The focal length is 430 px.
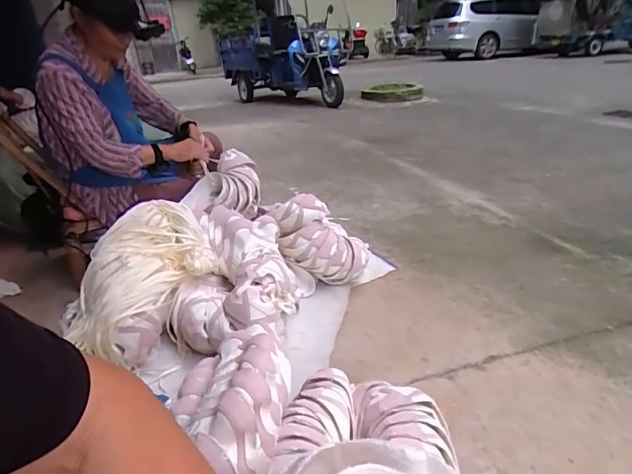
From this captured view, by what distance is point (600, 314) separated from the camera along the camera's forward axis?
4.293ft

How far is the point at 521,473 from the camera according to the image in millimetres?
815

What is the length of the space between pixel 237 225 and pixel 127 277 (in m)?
0.33

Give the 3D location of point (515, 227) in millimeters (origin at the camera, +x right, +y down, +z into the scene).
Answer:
(904, -44, 1934)

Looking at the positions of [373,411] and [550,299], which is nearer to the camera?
[373,411]

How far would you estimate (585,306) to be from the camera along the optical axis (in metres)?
1.35

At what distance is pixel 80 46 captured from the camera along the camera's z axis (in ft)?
4.17

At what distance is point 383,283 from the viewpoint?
1457mm

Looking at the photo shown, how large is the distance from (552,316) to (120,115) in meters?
1.54

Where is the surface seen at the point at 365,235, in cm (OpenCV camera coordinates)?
(21.1, -0.4, 181.4)

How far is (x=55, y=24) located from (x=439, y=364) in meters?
1.56

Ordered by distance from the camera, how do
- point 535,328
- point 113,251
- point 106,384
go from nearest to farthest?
1. point 106,384
2. point 113,251
3. point 535,328

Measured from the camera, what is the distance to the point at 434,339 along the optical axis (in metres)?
1.17

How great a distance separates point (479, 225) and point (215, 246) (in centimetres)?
116.4

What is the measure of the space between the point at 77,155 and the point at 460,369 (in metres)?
1.27

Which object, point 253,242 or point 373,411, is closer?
point 373,411

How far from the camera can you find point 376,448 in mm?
520

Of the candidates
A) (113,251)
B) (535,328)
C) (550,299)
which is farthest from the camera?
(550,299)

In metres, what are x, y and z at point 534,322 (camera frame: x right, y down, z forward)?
(0.632, 0.247, 1.232)

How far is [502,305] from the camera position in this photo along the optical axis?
4.265ft

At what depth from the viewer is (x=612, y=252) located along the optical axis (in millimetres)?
1702

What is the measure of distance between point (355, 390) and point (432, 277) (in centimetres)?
71.1

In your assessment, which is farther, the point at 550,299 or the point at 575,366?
the point at 550,299
